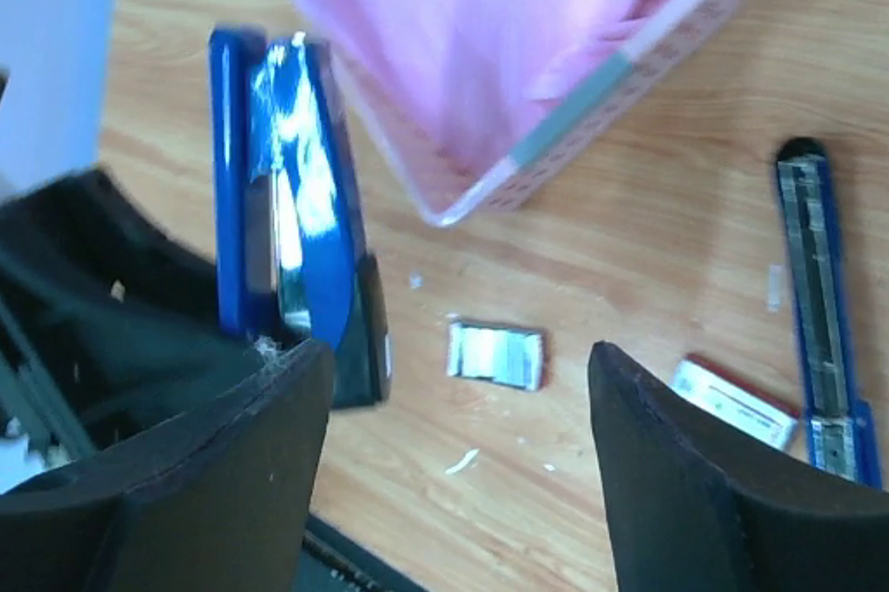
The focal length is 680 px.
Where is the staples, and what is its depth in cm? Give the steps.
Position in the image: (493, 353)
Edge pixels: (491, 380), (501, 323)
Size in pixels = sqrt((501 - 491)**2 + (380 - 323)**2) = 58 px
Actual size ~ 4.0 cm
Depth = focal length * actual size / size in pixels = 680 * 4.0 / 58 = 46.9 cm
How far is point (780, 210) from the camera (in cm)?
34.8
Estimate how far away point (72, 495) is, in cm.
6.5
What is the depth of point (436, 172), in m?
0.426
